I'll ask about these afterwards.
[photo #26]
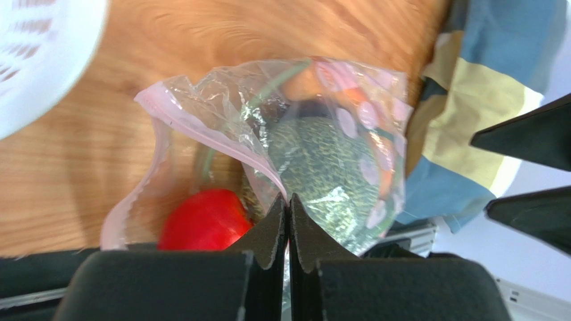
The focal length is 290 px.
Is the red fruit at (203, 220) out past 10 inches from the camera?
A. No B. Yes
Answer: A
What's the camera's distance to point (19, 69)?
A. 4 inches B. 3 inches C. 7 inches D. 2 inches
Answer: A
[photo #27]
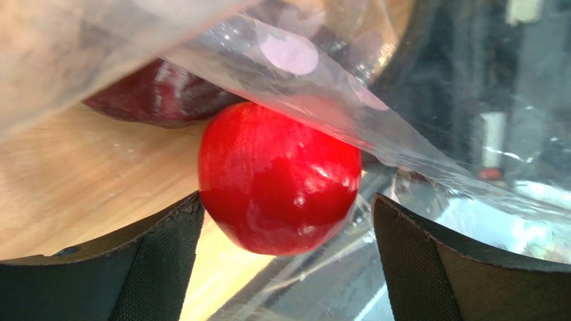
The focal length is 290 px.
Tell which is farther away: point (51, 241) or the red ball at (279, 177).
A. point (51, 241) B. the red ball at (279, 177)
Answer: A
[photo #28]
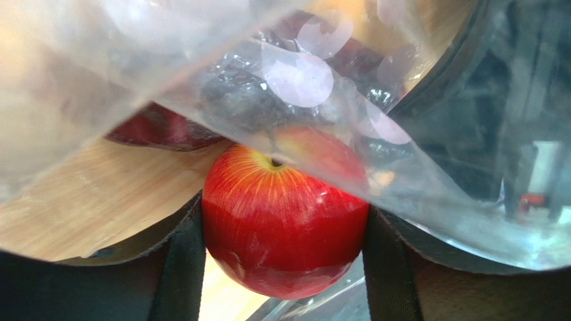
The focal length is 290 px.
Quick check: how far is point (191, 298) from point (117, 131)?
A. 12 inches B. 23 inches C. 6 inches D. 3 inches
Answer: D
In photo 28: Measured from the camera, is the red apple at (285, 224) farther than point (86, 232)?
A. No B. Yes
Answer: A
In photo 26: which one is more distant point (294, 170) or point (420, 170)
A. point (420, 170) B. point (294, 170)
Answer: A
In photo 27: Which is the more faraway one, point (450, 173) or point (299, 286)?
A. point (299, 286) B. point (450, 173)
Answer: A
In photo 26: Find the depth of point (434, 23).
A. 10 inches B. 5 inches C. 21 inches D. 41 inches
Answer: C
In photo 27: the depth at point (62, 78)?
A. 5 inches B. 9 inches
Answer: A
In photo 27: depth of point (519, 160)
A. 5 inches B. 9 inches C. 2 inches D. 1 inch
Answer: A
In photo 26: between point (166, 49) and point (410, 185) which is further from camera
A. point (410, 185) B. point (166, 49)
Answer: A
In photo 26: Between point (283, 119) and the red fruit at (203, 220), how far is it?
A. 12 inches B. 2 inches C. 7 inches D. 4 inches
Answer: D
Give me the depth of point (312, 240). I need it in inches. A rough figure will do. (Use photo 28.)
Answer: 4 inches
